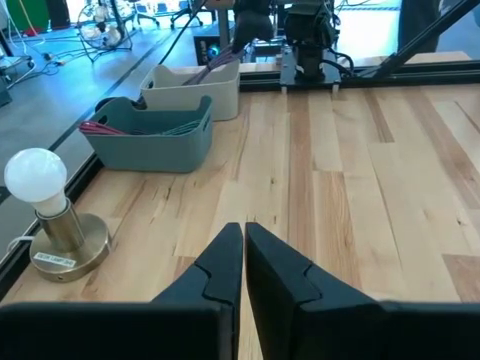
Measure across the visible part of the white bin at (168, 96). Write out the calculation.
Real size ~ 18.4 cm
Edge pixels: (142, 95), (238, 89)
Size in the image = sqrt((238 - 142)**2 + (95 - 89)**2) = 96 px
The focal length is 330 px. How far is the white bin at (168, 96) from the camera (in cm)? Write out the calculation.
Distance from the camera = focal length * real size / size in the image = 330 * 18.4 / 96 = 63.2 cm
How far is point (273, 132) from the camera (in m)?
0.601
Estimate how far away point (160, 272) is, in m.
0.390
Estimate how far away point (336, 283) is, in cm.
6.5
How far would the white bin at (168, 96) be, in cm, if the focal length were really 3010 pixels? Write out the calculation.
Distance from the camera = focal length * real size / size in the image = 3010 * 18.4 / 96 = 576.9 cm
